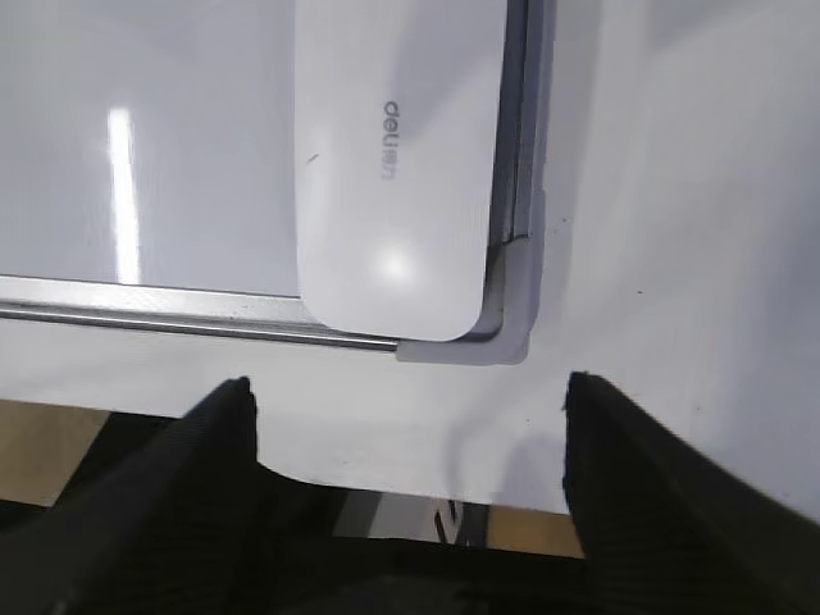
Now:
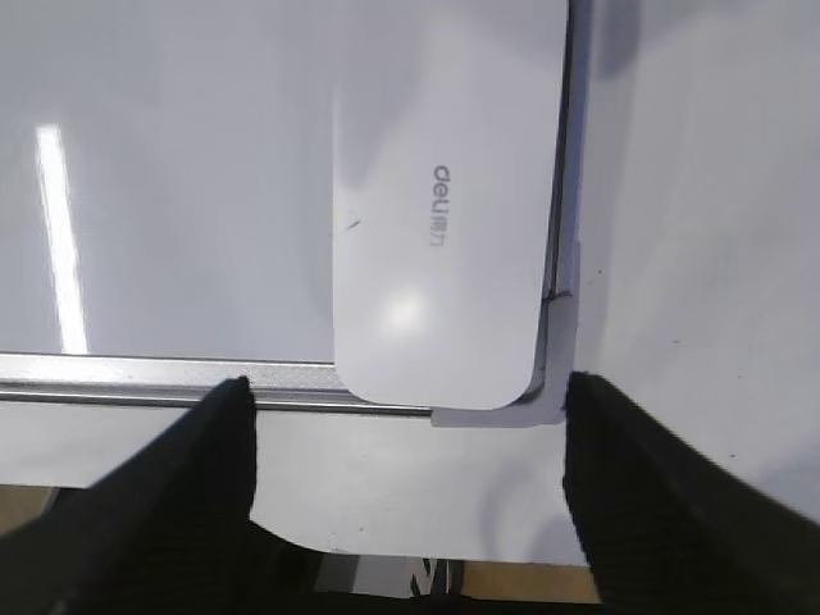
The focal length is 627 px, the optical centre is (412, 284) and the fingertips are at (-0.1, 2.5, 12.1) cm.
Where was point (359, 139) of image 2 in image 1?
[315, 76]
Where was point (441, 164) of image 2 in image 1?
[390, 100]
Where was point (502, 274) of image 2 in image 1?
[449, 207]
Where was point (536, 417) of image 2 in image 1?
[493, 355]
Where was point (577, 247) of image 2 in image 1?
[540, 195]
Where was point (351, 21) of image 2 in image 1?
out of view
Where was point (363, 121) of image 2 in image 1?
[319, 59]
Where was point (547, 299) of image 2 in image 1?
[506, 241]
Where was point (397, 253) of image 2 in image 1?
[351, 186]
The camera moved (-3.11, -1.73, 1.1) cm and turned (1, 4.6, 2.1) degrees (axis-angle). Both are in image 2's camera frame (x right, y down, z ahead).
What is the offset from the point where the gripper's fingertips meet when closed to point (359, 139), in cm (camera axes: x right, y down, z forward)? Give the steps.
In image 1: (315, 76)
Lens distortion: small
With the camera's turn undone = (315, 76) rotated by (-1, -4.6, -2.1) degrees = (256, 89)
Disparity in x = 256 − 359 = -103 px
Pixels from centre = 256 − 412 = -156 px
Depth = (focal length × move right − pixels from centre × move ahead) ÷ disparity = (627 × (-3.11) − (-156) × 1.1) ÷ (-103) = (-1949.97 − (-171.6)) ÷ (-103) = -1778.37 ÷ (-103) = 17.3 cm
Right of the camera = (x − centre x) × depth ÷ focal length = (359 − 412) × 17.3 ÷ 627 = -1.5 cm
Down from the camera = (y − centre y) × depth ÷ focal length = (139 − 284) × 17.3 ÷ 627 = -4.0 cm
From the fingertips = (right, down, depth) − fingertips = (-1.5, -4.0, 17.3) − (-0.1, 2.5, 12.1) = (-1.4, -6.5, 5.2) cm
Is that point where the fingertips would close? no
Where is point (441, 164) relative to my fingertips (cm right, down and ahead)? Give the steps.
In image 1: (390, 100)
Lens distortion: small
With the camera's turn undone = (390, 100) rotated by (-1, -4.6, -2.1) degrees = (333, 113)
Disparity in x = 333 − 441 = -108 px
Pixels from centre = 333 − 412 = -79 px
Depth = (focal length × move right − pixels from centre × move ahead) ÷ disparity = (627 × (-3.11) − (-79) × 1.1) ÷ (-108) = (-1949.97 − (-86.9)) ÷ (-108) = -1863.07 ÷ (-108) = 17.3 cm
Right of the camera = (x − centre x) × depth ÷ focal length = (441 − 412) × 17.3 ÷ 627 = 0.8 cm
Down from the camera = (y − centre y) × depth ÷ focal length = (164 − 284) × 17.3 ÷ 627 = -3.3 cm
From the fingertips = (right, down, depth) − fingertips = (0.8, -3.3, 17.3) − (-0.1, 2.5, 12.1) = (0.9, -5.8, 5.2) cm
Is that point where the fingertips would close? no
